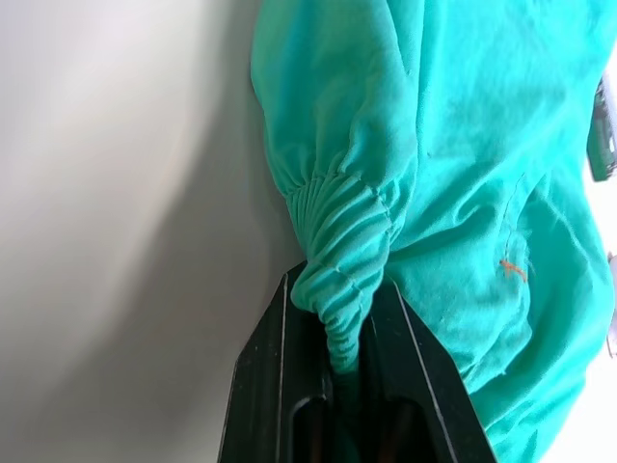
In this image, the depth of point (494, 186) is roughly 117 millimeters.
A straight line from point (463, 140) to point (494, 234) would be 30 millimeters long.
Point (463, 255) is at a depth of 102 millimeters.
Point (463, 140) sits 111 millimeters from the camera.
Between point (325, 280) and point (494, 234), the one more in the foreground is point (325, 280).
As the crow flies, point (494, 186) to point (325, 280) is 80 millimeters.
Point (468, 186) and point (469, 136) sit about 17 millimeters from each other.
